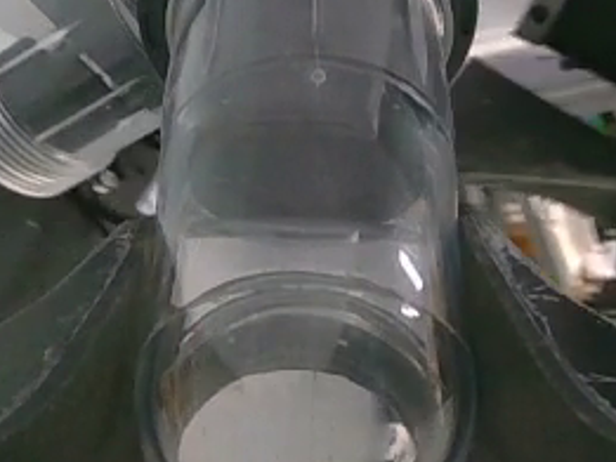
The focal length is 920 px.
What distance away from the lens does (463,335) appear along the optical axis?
4.72 inches

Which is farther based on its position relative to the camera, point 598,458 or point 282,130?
point 282,130

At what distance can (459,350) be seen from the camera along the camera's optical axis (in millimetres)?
118

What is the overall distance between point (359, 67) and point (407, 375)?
52 mm

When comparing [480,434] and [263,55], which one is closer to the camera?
[480,434]

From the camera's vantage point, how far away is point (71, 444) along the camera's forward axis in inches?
3.45

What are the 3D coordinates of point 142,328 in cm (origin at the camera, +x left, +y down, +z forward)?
(2.1, 1.2, 11.8)

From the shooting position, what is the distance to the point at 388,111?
0.14 m

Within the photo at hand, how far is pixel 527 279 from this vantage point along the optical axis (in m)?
0.12

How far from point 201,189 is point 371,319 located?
1.28 inches

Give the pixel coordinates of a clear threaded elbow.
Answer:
(31, 83)

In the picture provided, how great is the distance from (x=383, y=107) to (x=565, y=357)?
0.191ft

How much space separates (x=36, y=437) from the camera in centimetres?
7.7

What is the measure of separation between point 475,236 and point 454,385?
0.03 meters

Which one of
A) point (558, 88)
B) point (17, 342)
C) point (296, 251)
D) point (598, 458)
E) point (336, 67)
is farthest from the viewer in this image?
point (558, 88)

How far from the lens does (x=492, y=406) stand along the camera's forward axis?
106 millimetres

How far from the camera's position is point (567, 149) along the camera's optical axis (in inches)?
8.23

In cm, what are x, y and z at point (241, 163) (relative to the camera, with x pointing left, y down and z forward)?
(0.9, -1.0, 13.0)
